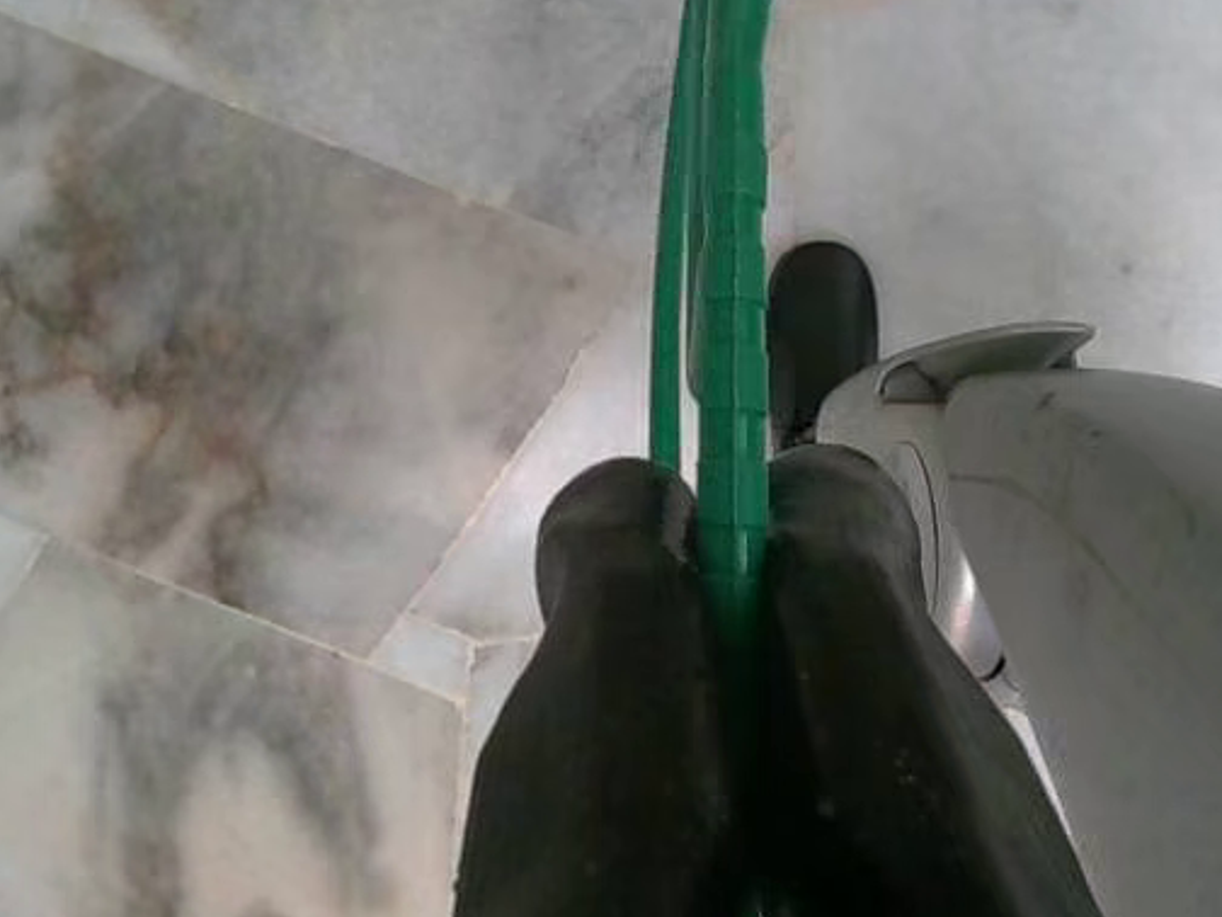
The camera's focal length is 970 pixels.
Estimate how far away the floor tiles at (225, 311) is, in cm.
66.7
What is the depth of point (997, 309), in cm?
59.1
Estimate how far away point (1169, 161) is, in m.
0.567
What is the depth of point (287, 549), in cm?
66.3
